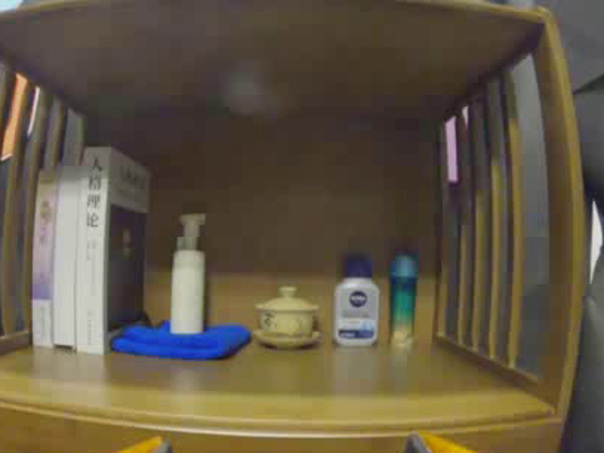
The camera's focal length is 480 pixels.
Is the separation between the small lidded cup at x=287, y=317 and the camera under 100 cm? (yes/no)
Yes

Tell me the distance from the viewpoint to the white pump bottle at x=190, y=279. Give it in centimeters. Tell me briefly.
Roughly 71.2 cm.

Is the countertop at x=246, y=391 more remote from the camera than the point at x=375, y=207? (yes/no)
No

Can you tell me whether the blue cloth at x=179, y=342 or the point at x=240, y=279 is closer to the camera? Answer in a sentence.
Pretty sure it's the blue cloth at x=179, y=342.

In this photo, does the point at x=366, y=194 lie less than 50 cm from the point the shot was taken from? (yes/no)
No

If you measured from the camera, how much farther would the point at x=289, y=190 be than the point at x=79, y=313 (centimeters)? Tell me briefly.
28.0 cm.

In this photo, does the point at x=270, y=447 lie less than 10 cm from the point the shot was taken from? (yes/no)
No

